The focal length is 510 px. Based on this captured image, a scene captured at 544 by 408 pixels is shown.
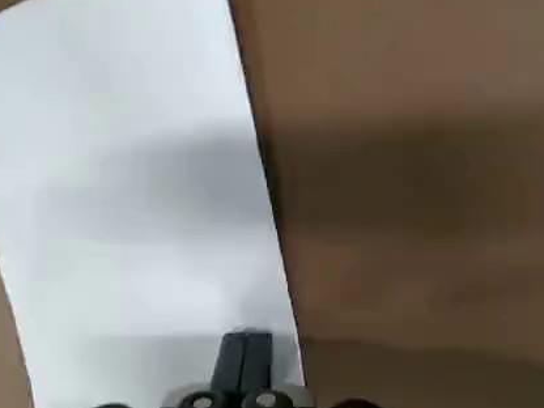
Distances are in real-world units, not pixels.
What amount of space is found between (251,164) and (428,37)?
0.06 m

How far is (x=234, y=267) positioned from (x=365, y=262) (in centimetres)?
4.2

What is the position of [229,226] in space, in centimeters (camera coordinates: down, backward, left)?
(0.7, -15.4, 1.3)

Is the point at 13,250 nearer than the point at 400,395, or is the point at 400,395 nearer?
the point at 400,395

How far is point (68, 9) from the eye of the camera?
17.0 cm

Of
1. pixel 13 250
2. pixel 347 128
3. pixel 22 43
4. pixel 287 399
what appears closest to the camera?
pixel 287 399

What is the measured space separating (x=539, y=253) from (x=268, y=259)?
0.234 feet

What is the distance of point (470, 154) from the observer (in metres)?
0.12

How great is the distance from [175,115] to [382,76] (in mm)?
65

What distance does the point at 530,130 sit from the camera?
109 millimetres

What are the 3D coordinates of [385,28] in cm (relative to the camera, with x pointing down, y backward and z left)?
(-4.3, -12.1, -2.8)

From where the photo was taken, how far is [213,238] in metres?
0.16

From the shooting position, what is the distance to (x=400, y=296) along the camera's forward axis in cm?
13.4

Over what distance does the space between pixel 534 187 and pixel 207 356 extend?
113 mm

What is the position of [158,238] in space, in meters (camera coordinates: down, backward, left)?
(0.011, -0.170, 0.038)

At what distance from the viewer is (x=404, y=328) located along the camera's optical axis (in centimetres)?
13.5

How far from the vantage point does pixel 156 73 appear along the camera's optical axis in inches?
6.13

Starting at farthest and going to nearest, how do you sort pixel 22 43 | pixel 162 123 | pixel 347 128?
1. pixel 22 43
2. pixel 162 123
3. pixel 347 128

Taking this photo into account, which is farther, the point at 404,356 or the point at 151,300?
the point at 151,300

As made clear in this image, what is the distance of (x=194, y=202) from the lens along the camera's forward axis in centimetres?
15.9

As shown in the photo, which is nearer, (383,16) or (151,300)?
(383,16)

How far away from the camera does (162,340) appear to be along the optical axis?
0.591ft

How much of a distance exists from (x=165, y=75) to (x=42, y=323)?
4.96 inches
